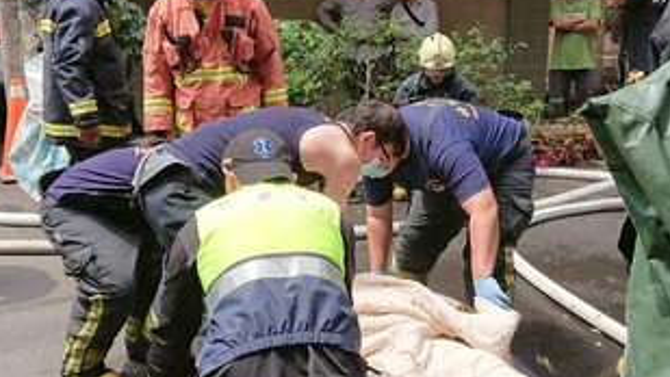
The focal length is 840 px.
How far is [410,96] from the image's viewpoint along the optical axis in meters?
5.47

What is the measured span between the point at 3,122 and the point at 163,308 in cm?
669

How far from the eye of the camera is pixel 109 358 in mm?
3955

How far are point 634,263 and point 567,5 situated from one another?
6.74m

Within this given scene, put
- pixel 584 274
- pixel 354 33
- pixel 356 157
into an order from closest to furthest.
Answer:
pixel 356 157 → pixel 584 274 → pixel 354 33

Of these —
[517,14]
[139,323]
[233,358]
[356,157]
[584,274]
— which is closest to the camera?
[233,358]

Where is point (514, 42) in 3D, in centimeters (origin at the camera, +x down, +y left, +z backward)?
(-153, -188, -877)

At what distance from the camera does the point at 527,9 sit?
8.74 metres

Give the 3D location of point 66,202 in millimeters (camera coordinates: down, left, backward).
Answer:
(60, 1160, -3638)

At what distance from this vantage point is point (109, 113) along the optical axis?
457 cm

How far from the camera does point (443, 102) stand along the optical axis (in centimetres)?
376

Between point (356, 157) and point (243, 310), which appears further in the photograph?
point (356, 157)

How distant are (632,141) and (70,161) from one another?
388 cm

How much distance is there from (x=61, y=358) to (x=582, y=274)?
2.93m

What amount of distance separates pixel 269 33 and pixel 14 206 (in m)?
2.48

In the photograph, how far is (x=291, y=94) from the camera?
6.51 m

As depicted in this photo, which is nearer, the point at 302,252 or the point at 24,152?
the point at 302,252

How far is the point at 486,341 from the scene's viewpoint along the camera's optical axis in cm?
312

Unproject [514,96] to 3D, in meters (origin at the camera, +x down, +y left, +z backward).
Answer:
(-0.76, -1.49, -6.96)

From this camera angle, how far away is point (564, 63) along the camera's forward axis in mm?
7930

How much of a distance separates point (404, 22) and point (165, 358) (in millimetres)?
5438

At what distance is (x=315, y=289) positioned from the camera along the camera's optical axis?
2168mm

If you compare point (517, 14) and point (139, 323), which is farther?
point (517, 14)
